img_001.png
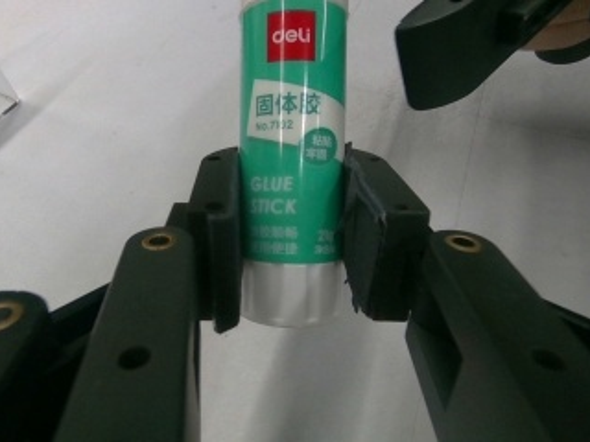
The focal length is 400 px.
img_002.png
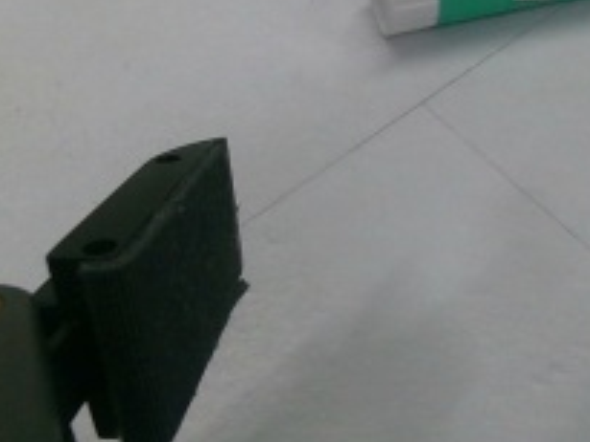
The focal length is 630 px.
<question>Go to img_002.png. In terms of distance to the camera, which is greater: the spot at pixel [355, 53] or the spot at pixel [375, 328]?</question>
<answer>spot at pixel [355, 53]</answer>
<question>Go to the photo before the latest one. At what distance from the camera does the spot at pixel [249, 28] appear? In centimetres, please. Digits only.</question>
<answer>8.4</answer>
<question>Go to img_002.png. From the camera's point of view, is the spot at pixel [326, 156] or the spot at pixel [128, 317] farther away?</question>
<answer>spot at pixel [326, 156]</answer>
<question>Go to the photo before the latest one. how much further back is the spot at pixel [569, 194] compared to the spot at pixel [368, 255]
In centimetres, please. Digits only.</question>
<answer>11.0</answer>
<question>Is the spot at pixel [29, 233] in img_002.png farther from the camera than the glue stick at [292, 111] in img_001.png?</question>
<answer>Yes.</answer>
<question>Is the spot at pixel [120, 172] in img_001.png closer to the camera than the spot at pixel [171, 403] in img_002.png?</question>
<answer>No.</answer>
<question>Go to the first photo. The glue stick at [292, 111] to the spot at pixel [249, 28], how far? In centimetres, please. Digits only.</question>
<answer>2.1</answer>
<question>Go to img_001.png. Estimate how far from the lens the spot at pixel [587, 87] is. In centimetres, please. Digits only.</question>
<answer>23.4</answer>
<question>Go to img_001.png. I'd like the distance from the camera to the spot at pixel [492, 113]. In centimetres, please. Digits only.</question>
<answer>22.2</answer>
